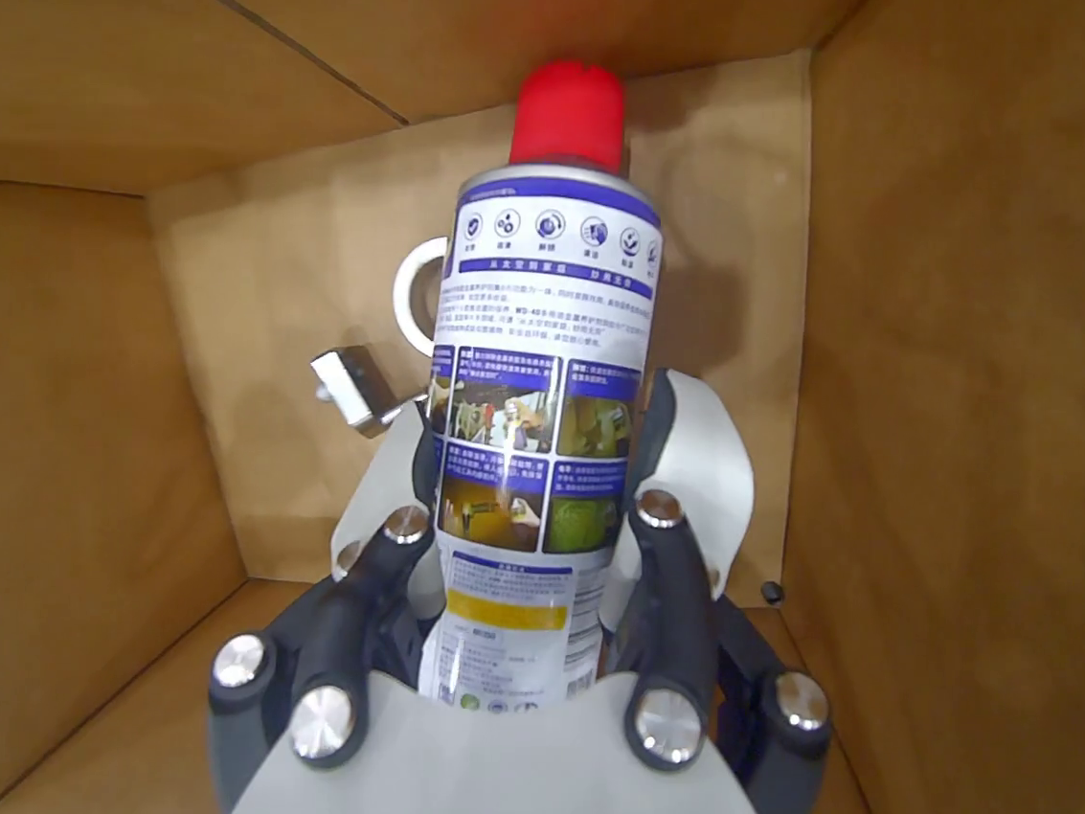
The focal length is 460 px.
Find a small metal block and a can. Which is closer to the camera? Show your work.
Small metal block: at (350, 391), depth ≈ 19.0 cm
Can: at (545, 304), depth ≈ 10.6 cm
Comparison: 10.6 < 19.0
Closer: can
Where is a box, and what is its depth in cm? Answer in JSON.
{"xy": [62, 379], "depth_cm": 17.7}
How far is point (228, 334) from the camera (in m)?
0.223
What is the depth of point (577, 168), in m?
0.108
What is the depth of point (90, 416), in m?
0.188
